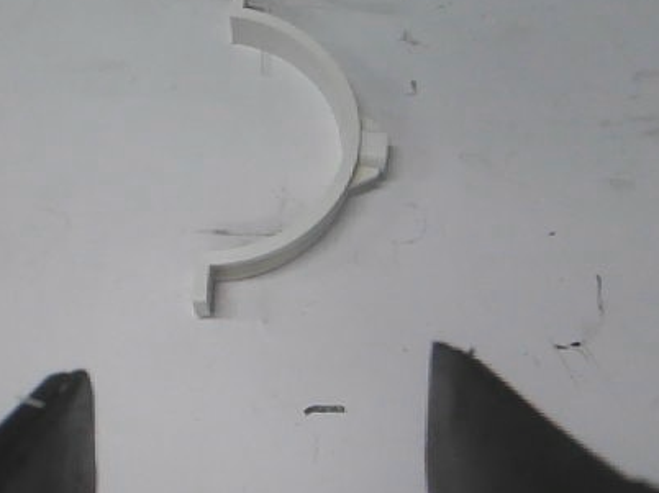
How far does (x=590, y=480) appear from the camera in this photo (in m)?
0.085

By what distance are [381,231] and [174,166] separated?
3.65 inches

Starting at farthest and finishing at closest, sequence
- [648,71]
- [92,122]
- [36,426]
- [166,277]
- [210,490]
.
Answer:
[648,71]
[92,122]
[166,277]
[210,490]
[36,426]

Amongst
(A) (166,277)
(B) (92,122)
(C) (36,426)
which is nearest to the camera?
(C) (36,426)

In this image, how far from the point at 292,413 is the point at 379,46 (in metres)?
0.172

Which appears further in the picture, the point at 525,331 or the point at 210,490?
the point at 525,331

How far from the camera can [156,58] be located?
362 millimetres

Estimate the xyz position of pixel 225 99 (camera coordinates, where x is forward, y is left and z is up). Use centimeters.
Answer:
(35.7, 4.7, 6.6)

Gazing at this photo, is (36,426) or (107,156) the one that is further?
(107,156)

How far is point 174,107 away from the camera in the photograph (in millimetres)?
354

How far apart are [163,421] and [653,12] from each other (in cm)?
28.7

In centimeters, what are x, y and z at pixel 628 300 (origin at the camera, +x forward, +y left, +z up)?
(33.5, -11.7, -2.1)

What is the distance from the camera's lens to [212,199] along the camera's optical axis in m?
0.339

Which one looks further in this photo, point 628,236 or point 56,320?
point 628,236

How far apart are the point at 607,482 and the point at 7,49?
343 mm

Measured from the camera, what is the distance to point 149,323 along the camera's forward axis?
31.7 centimetres

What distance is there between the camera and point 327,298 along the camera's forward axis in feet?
1.071

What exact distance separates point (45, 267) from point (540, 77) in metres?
0.232

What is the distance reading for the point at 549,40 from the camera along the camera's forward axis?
37.9 cm

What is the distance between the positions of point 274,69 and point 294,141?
0.038 meters

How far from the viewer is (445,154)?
35.4 cm

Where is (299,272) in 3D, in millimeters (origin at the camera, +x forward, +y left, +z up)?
(330, 12, -11)

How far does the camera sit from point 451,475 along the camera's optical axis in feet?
0.362
